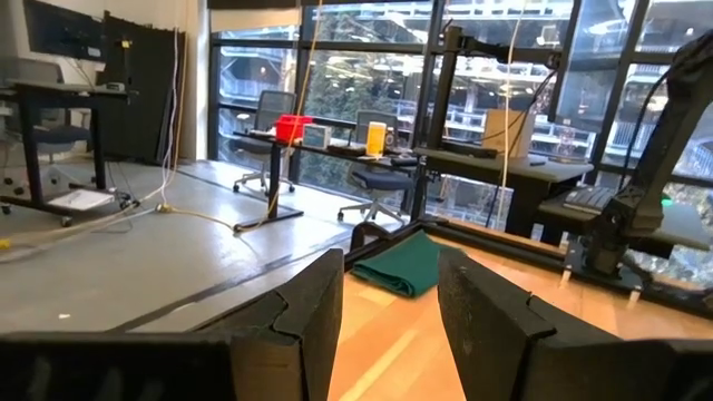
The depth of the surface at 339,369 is 1.2 ft.
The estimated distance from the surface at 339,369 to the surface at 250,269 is 5.9 ft.
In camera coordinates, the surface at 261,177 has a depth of 11.4 ft.
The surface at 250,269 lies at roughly 6.7 ft from the camera.
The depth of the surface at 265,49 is 12.1 ft.
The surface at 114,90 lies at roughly 8.2 ft from the camera.
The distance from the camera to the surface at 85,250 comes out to 6.7 ft.
